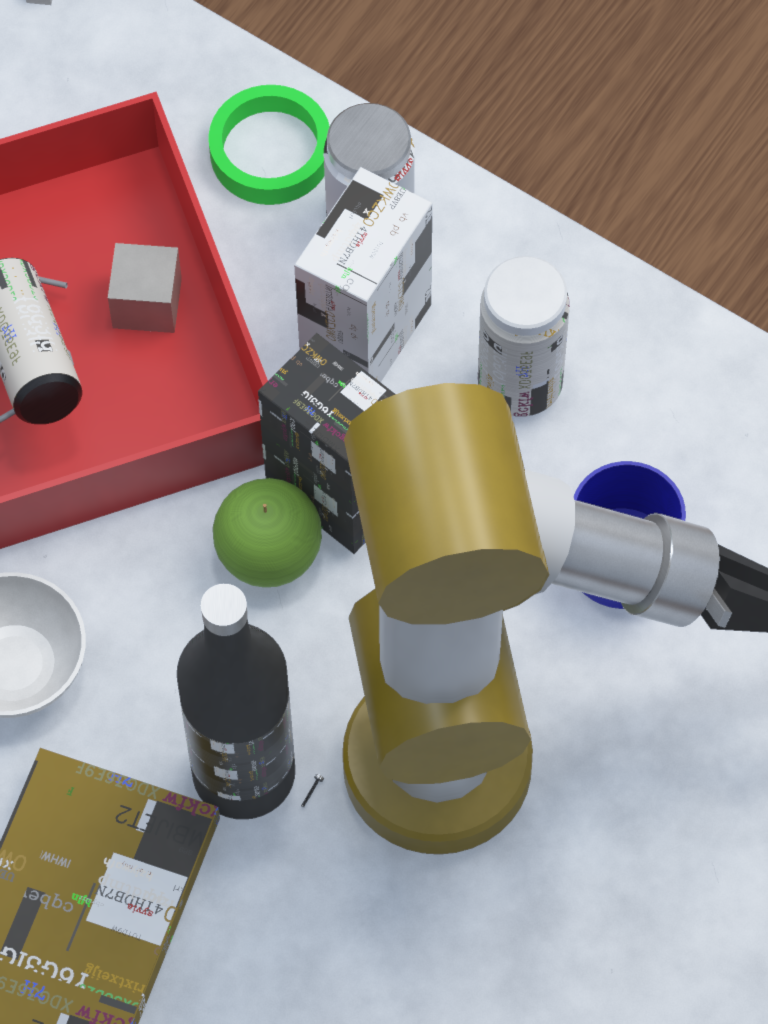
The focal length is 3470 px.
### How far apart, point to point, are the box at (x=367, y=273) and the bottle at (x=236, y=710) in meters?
~0.37 meters

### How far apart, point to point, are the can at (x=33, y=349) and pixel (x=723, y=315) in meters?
~0.54 meters

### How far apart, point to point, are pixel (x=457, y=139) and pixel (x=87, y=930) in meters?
~1.37 meters

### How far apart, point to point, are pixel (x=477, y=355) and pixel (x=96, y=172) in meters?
~0.34 meters

